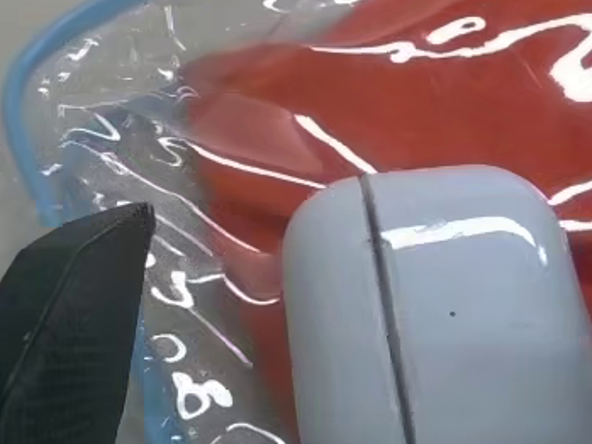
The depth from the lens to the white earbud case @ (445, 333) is 94 mm.
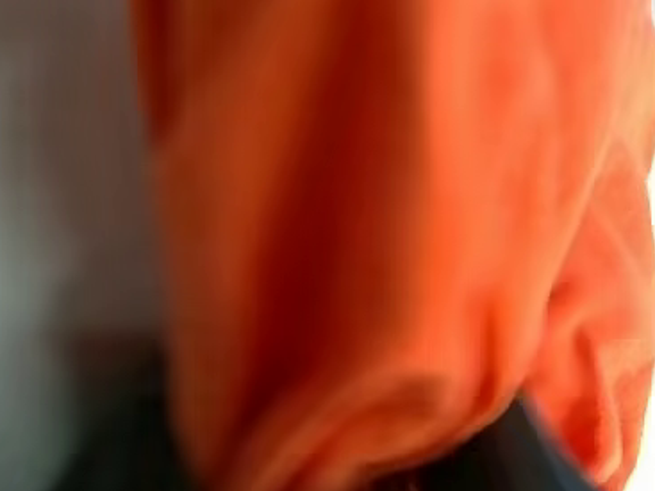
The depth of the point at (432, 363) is 63 mm.
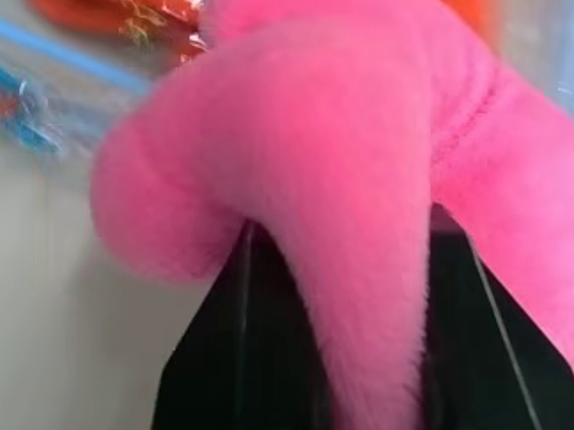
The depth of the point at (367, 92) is 67 mm.
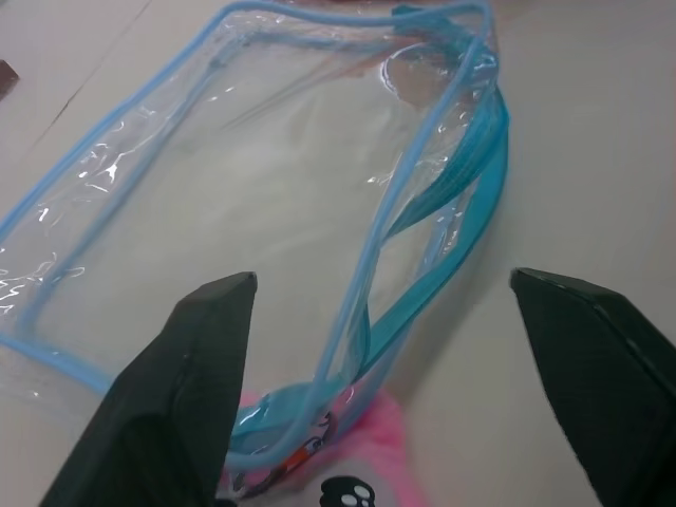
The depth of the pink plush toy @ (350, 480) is 136 mm.
